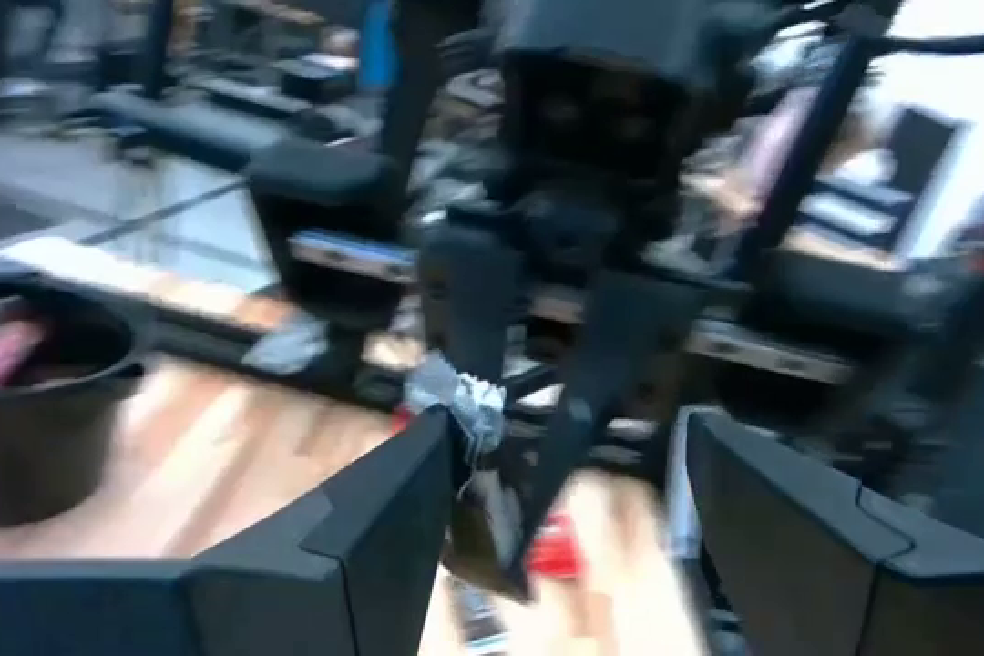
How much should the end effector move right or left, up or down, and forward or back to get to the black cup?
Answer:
It's 302 mm to the left, 119 mm down and 203 mm forward.
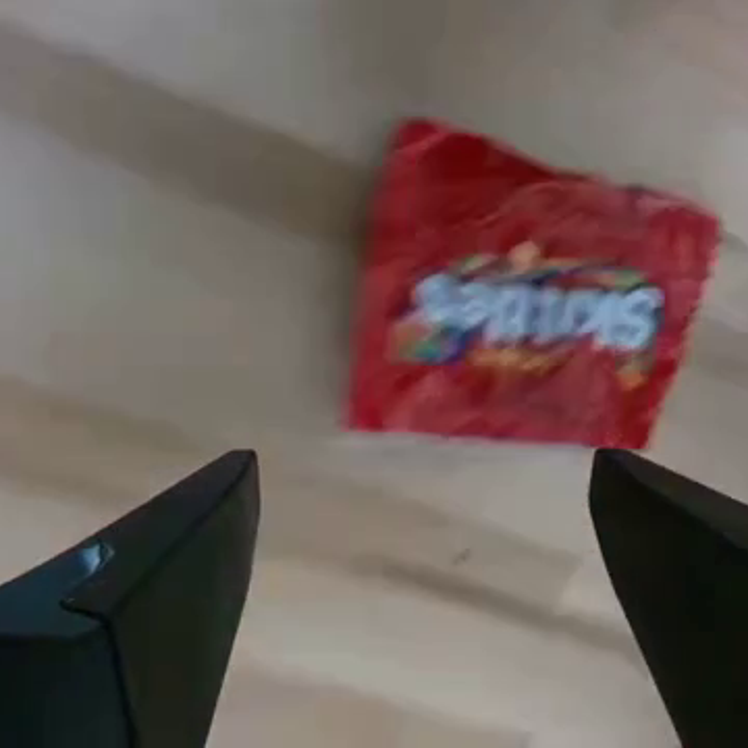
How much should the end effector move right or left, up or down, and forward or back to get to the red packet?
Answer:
It's 25 mm to the right, 24 mm up and 56 mm forward.
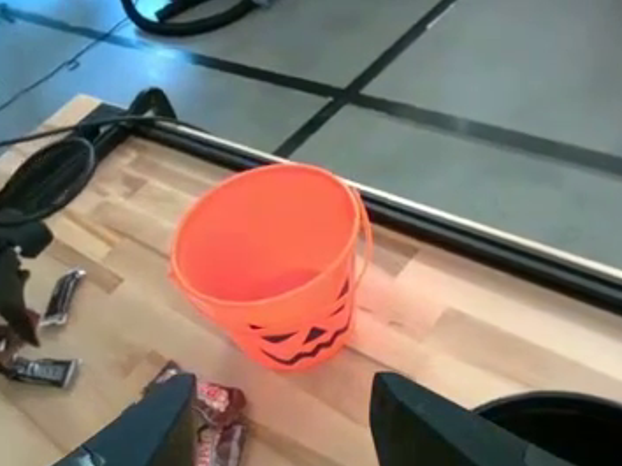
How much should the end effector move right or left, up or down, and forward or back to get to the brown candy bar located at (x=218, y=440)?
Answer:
It's 33 mm to the left, 198 mm down and 286 mm forward.
